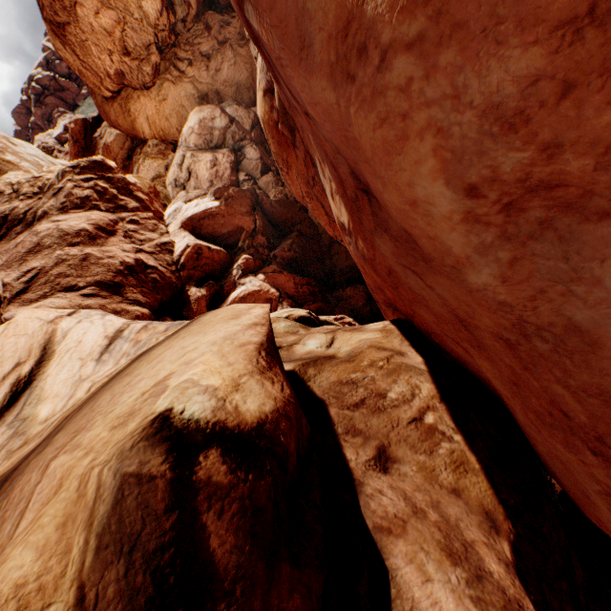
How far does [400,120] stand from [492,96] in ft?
2.46

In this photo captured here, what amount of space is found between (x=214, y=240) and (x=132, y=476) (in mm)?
21061

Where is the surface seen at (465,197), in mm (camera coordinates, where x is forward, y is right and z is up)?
(2809, 1470, 996)

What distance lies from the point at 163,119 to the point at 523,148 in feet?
136

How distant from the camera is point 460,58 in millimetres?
2146

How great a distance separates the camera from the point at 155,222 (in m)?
21.9

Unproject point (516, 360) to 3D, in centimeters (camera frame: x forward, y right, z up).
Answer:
(369, 254, -66)

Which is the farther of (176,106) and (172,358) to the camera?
(176,106)

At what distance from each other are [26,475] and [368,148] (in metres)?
5.11

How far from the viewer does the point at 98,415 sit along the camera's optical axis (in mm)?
3521

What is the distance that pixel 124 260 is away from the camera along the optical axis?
697 inches

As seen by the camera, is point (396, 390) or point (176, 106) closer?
point (396, 390)

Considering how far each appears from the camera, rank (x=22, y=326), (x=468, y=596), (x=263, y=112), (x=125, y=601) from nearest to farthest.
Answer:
1. (x=125, y=601)
2. (x=468, y=596)
3. (x=22, y=326)
4. (x=263, y=112)

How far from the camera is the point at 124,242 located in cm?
1916

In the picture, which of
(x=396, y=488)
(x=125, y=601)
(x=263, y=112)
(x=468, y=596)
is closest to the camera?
(x=125, y=601)

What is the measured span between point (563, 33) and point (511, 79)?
0.99 ft

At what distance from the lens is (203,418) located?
2.95m

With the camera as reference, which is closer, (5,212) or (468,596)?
(468,596)

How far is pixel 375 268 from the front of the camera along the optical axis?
6.48 m

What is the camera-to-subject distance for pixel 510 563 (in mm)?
3904

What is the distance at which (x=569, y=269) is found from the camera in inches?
107

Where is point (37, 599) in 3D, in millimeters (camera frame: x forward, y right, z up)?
(2176, -1907, -2091)

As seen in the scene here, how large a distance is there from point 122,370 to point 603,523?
662cm
